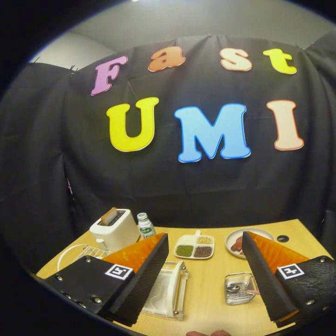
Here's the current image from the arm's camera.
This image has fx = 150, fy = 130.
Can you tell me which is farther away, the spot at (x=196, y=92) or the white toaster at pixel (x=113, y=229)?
The spot at (x=196, y=92)
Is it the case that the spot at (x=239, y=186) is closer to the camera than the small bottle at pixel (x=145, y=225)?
No
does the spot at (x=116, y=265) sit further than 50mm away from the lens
Yes
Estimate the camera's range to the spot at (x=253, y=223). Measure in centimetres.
66.4cm
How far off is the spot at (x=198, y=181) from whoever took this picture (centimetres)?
72.0cm
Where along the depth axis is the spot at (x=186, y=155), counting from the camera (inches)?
28.3in
